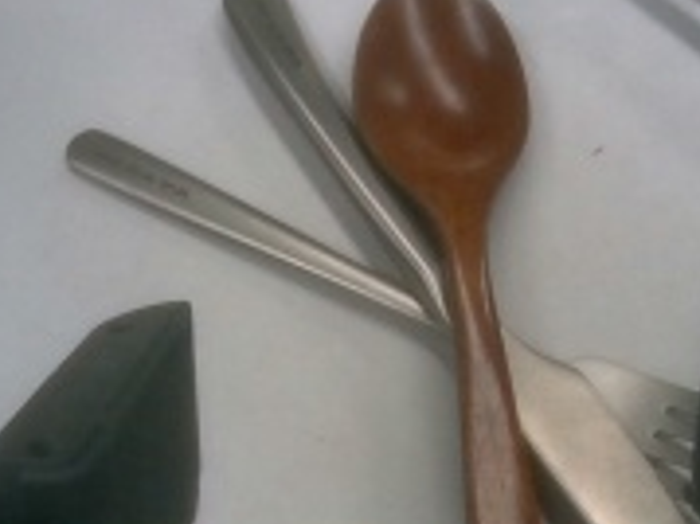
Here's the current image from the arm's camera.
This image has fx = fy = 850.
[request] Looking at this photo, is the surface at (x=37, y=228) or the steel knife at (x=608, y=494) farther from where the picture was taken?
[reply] surface at (x=37, y=228)
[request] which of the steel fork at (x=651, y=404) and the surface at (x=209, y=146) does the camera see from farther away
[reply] surface at (x=209, y=146)
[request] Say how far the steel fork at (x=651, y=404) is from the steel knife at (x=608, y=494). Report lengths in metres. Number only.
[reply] 0.024
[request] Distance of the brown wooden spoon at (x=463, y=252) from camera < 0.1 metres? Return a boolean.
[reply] False
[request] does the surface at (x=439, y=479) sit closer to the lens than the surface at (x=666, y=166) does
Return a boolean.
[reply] True
